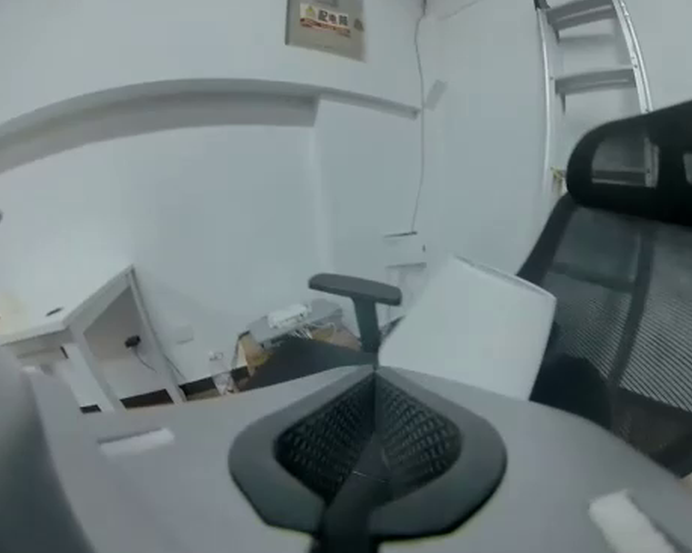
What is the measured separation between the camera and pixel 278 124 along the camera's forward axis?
95.2cm

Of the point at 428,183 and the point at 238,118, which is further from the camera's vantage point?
the point at 428,183

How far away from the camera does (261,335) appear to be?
95.7 cm

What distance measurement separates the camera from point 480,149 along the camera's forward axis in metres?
0.907

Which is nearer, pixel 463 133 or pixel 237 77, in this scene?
pixel 237 77

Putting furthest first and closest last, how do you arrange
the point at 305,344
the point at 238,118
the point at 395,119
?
the point at 395,119
the point at 238,118
the point at 305,344

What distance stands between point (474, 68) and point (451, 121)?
319 millimetres

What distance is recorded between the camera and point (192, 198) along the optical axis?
0.892 metres

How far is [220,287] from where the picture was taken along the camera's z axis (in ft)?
3.443

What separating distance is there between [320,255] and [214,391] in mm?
940

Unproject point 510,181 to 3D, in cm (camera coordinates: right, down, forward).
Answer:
(75.4, -43.5, 82.9)

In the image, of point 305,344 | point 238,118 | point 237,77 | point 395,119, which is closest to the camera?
point 305,344

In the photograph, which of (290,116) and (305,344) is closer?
(305,344)

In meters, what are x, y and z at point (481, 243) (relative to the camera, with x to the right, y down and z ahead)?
(0.701, -0.166, 1.039)

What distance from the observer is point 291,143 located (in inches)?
39.84

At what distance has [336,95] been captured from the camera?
952mm

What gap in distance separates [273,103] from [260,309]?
1025 millimetres

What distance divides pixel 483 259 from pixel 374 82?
1.117 meters

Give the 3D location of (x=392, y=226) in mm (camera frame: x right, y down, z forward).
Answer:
(271, -291, 1279)

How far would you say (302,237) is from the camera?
116.5 cm

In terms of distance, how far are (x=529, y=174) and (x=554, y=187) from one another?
0.604ft

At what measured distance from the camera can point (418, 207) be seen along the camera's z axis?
1.304 meters

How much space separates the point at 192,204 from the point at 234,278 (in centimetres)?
39.0
